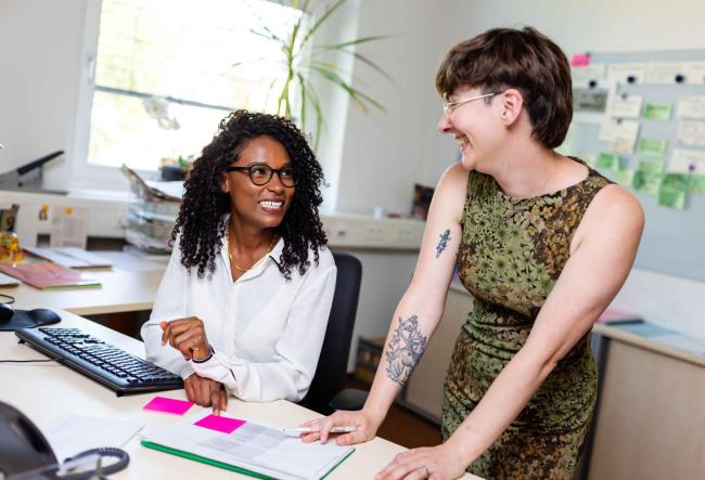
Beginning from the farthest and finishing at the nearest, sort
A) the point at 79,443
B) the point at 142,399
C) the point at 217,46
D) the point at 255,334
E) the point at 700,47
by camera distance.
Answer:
the point at 217,46
the point at 700,47
the point at 255,334
the point at 142,399
the point at 79,443

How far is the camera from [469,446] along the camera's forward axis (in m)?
1.27

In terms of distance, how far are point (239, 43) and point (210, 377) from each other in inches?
93.9

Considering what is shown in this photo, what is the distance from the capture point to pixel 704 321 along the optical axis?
2826mm

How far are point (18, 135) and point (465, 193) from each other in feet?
6.61

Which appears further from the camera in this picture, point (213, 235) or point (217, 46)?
point (217, 46)

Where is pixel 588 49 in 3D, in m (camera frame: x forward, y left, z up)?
(3.30, -1.07, 0.87)

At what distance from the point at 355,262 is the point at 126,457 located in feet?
2.96

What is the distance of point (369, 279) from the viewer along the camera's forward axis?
389 cm

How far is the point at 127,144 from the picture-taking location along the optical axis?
10.7 feet

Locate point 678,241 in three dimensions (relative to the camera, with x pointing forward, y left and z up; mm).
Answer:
(2928, -1317, -4)

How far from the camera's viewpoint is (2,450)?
37.9 inches

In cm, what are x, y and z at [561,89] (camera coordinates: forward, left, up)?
(138, -40, 29)

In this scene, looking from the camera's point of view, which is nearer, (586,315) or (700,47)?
(586,315)

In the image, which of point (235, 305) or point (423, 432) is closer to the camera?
point (235, 305)

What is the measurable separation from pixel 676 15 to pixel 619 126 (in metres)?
0.49

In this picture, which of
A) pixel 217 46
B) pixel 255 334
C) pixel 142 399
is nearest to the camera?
pixel 142 399

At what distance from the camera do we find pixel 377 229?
3.71 metres

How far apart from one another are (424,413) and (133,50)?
7.04 feet

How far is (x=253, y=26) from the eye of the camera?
3.50m

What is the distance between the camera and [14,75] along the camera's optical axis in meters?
2.78

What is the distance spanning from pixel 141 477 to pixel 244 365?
431 millimetres

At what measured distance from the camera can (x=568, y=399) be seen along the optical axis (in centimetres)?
154
